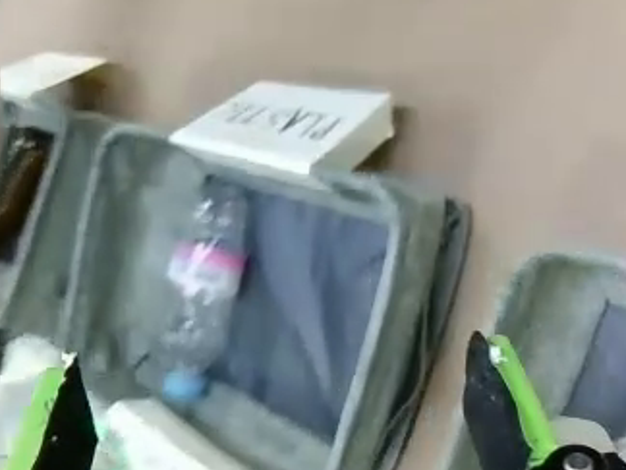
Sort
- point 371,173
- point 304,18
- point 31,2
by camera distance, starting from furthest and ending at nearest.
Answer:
point 31,2 → point 304,18 → point 371,173

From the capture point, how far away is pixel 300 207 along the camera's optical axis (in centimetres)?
54.0

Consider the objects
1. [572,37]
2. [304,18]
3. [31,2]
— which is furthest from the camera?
[31,2]

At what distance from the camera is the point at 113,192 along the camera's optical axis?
562 millimetres

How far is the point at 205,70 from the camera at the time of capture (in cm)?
62.5

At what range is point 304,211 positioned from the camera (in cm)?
53.9

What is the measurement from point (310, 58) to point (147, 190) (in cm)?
17.4

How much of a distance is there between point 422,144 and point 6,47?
0.608 meters

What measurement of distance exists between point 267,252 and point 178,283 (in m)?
0.074

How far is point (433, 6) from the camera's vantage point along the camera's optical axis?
1.643 feet

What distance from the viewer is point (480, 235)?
46.7 cm

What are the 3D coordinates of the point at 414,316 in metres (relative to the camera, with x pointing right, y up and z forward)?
(0.062, -0.050, 0.429)

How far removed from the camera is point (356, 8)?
54.0 centimetres

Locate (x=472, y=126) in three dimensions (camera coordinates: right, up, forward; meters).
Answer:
(0.111, 0.074, 0.478)

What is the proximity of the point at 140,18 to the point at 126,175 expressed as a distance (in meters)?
0.212

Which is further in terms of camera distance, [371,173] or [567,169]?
[371,173]

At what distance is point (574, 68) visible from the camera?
439mm

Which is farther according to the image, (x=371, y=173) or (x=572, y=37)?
(x=371, y=173)

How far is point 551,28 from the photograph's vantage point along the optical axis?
1.472 feet

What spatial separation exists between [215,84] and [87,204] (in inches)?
6.33

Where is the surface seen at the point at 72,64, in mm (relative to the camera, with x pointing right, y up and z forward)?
(-246, 175, 684)

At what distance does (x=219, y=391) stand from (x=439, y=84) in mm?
295

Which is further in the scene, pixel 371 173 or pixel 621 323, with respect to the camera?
pixel 371 173
